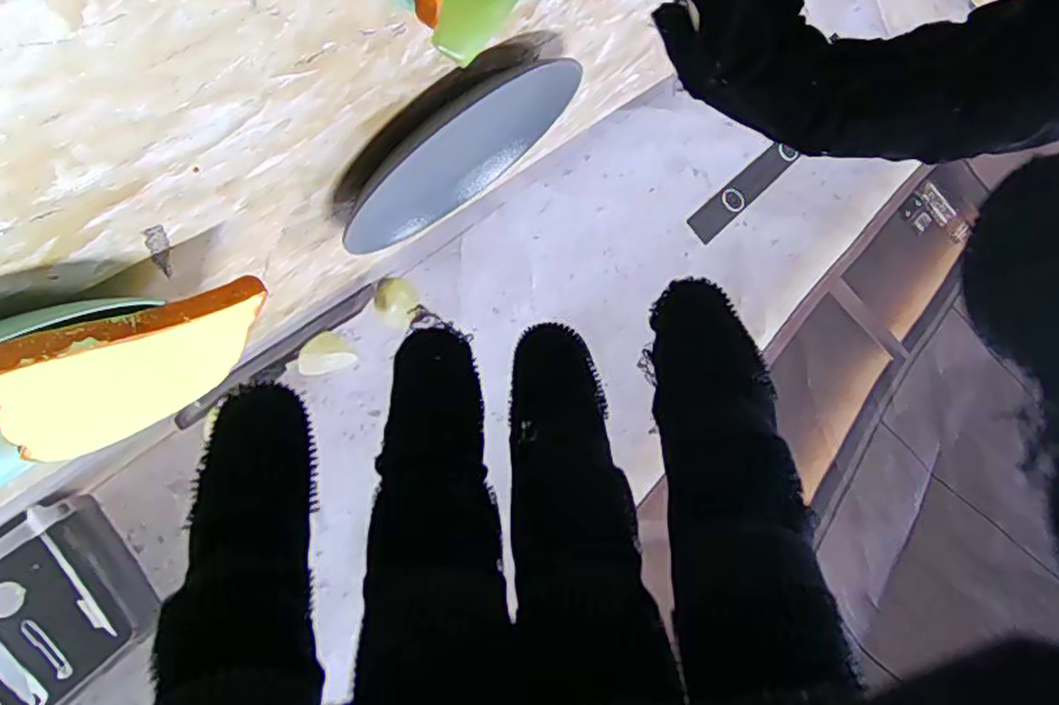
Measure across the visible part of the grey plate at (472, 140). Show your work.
Physical size: about 17.0 cm
Edges: (343, 241), (576, 61)
Size in the image = sqrt((576 - 343)^2 + (241 - 61)^2) = 294 px
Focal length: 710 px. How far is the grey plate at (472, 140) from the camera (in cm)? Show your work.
Distance from the camera = focal length * physical size / size in the image = 710 * 17.0 / 294 = 41.1 cm
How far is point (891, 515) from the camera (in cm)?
74.0
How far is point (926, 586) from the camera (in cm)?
72.2
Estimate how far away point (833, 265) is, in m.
0.86
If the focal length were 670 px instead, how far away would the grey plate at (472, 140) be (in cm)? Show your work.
Distance from the camera = focal length * physical size / size in the image = 670 * 17.0 / 294 = 38.7 cm
